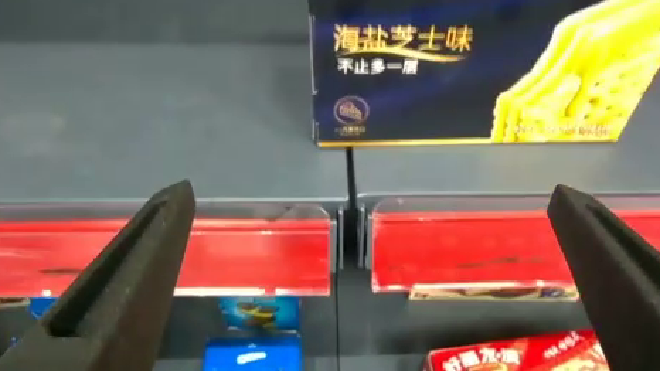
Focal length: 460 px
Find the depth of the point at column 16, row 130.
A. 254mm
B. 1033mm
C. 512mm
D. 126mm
A.
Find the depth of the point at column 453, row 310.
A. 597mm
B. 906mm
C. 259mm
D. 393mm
A.
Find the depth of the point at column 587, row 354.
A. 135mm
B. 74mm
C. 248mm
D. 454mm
D.
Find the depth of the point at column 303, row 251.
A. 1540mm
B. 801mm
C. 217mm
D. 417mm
C.
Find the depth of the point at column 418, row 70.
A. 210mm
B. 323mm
A.
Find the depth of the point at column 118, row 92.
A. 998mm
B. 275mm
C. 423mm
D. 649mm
B.
